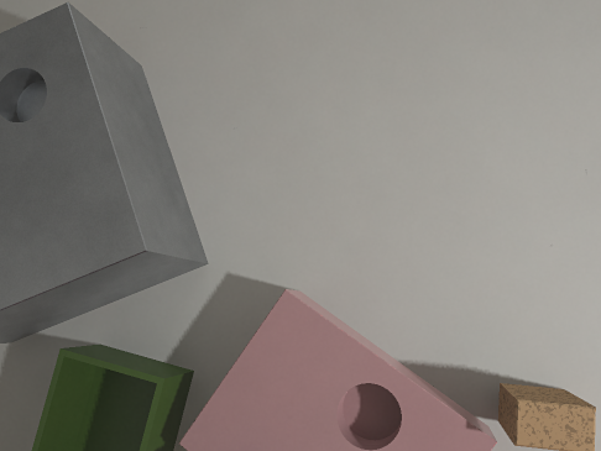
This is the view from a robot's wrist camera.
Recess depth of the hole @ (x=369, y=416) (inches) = 0.9 in
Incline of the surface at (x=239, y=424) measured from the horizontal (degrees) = 0°
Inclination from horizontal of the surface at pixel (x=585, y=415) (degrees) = 0°
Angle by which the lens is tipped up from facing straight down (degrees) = 14°
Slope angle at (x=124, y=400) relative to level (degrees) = 0°
